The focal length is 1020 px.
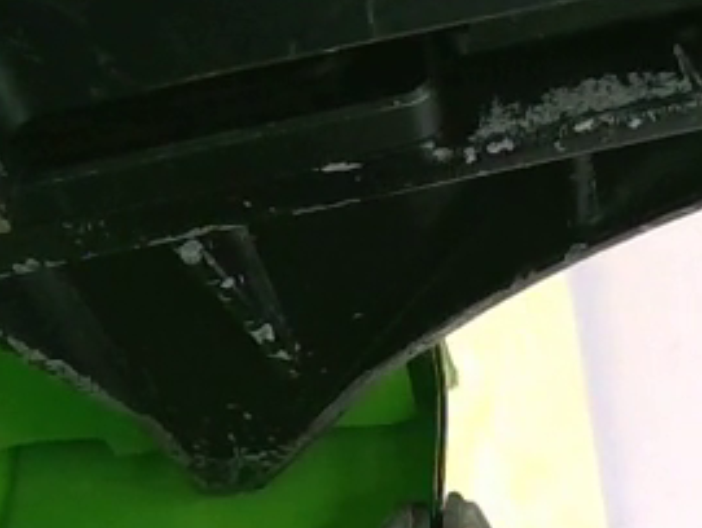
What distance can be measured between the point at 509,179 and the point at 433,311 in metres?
0.020

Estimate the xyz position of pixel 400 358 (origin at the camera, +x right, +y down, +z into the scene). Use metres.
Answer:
(0.006, 0.012, 0.129)

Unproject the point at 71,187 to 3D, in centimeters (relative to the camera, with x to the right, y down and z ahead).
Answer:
(-2.3, -0.6, 8.9)

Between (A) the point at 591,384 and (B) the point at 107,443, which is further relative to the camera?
(A) the point at 591,384

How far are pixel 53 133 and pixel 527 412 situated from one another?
0.454 metres

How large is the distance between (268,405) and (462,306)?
0.036 m

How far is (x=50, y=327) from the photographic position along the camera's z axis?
11.6 cm

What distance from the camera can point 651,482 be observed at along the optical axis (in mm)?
687

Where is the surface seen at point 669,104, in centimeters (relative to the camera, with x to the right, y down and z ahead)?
(2.8, -1.4, 8.8)

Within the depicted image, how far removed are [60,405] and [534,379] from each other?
1.300ft

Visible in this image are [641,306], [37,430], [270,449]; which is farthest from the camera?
[641,306]

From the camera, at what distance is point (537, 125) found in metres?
0.090

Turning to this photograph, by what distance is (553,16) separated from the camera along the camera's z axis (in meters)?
0.091

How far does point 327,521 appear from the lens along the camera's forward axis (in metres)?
0.162

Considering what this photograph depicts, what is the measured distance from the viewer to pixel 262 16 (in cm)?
7.9

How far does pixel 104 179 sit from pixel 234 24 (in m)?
0.019

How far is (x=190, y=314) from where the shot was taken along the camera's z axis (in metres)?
0.126

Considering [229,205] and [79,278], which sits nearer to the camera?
[229,205]

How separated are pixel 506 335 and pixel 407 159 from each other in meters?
0.414

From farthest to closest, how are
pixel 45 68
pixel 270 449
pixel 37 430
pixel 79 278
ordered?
pixel 37 430 > pixel 270 449 > pixel 79 278 > pixel 45 68

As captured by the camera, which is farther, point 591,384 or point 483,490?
point 591,384

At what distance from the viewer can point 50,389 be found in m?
0.170

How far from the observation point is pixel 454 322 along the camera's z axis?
12.1 centimetres
